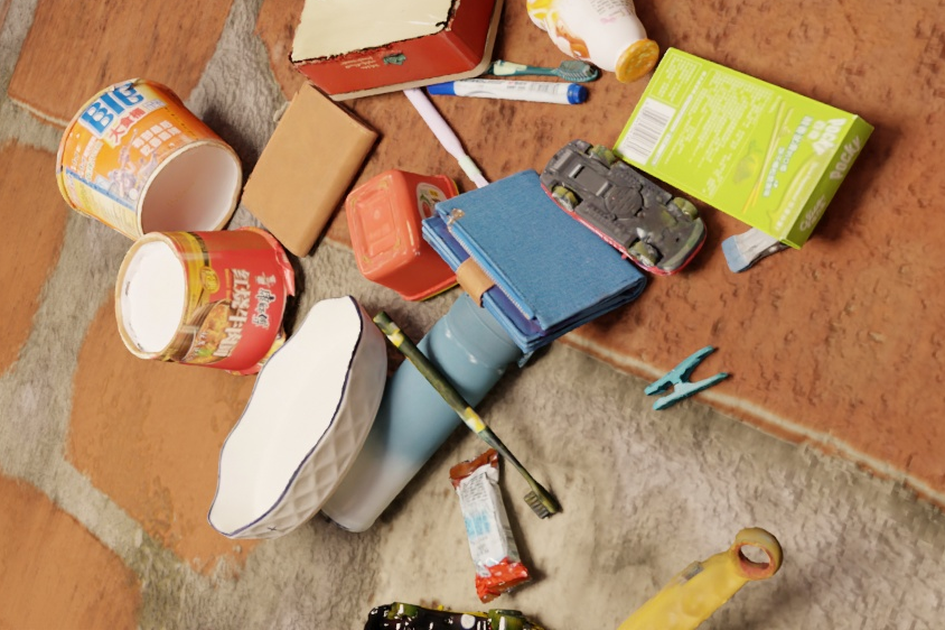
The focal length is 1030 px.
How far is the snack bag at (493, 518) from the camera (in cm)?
73.3
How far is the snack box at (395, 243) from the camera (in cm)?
80.3
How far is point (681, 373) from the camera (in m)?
0.665
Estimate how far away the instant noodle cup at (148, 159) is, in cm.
97.4
